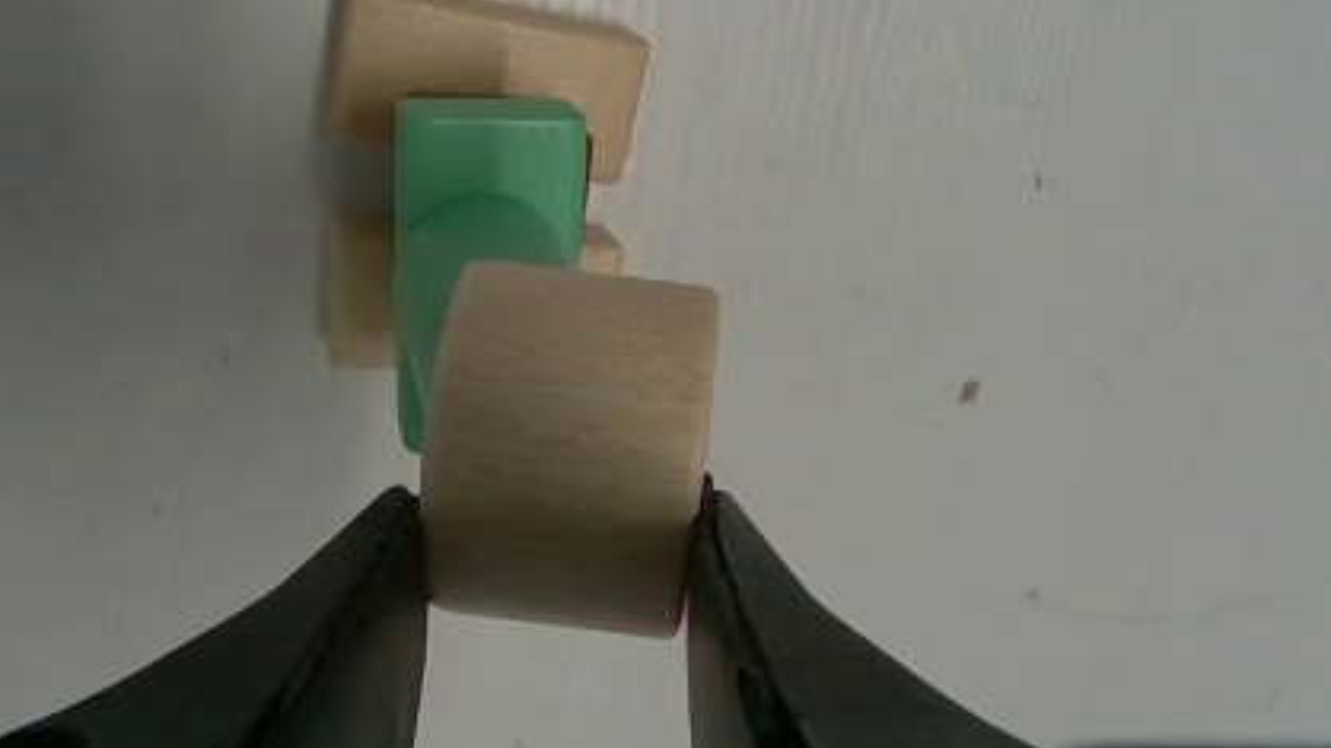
Going by the picture, should the pale tan block at pixel x=409, y=39 be shifted right or left to make it less off-centre?
right
If a flash went off at the camera, which object would its light reach first, the pale tan block at pixel x=409, y=39 or the pale rounded block at pixel x=571, y=374?
the pale rounded block
Judging sizes from this photo as if everything were the same distance away, would you overestimate or underestimate the size of the pale rounded block at pixel x=571, y=374 relative to the mint green block at pixel x=488, y=167?
overestimate
